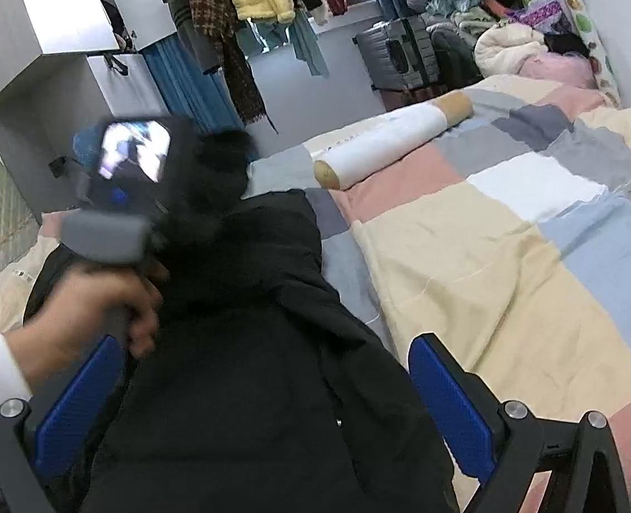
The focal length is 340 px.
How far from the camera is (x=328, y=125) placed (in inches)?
93.45

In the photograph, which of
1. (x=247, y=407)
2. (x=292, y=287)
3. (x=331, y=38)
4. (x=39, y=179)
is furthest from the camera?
(x=331, y=38)

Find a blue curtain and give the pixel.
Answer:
(184,91)

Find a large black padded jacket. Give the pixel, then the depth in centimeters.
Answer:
[257,416], 23.8 centimeters

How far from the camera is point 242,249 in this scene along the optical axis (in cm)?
37.7

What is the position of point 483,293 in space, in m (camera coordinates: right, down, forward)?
(0.164, 0.037, 0.306)

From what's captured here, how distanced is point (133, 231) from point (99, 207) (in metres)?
0.048

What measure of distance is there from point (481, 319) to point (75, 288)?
0.329 meters

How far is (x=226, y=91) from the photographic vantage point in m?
2.048

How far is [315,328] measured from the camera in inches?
11.87

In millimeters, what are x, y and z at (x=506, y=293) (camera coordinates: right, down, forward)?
(187, 38, 295)

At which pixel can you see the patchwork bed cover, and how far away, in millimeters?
[519,259], 322 millimeters

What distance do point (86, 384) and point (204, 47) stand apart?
1.822m

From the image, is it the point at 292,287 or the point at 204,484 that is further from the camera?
the point at 292,287

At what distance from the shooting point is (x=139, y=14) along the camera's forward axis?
1.606m

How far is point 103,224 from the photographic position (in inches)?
7.67

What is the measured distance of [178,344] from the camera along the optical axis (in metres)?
0.326

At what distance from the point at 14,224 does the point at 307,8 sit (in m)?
1.486

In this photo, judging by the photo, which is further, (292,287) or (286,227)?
(286,227)

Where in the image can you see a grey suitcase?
[396,52]

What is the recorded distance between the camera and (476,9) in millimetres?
1411
